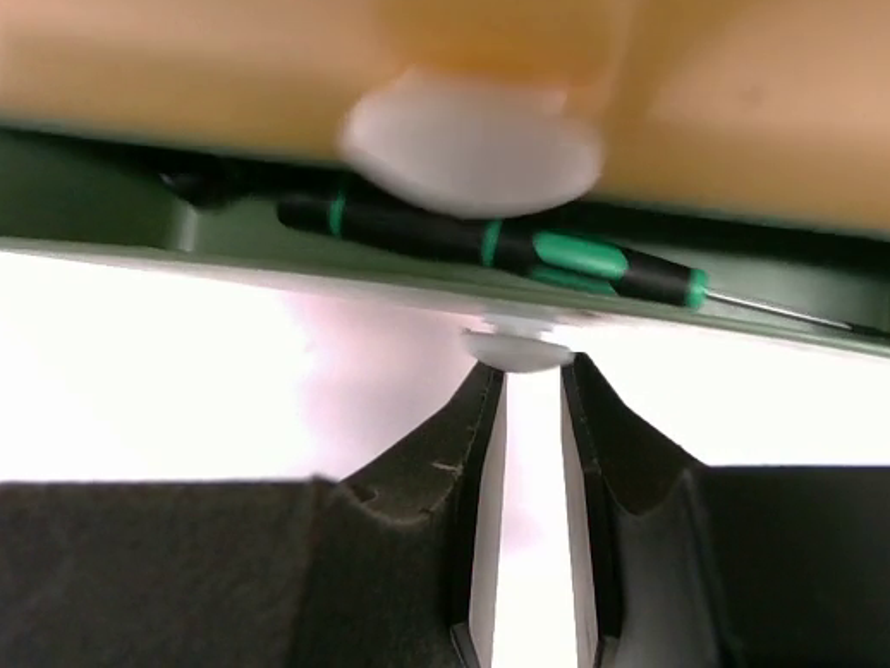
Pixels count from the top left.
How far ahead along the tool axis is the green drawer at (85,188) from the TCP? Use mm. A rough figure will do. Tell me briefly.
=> Approximately 18 mm.
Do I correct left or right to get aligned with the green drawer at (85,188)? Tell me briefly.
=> Left, judging by the image.
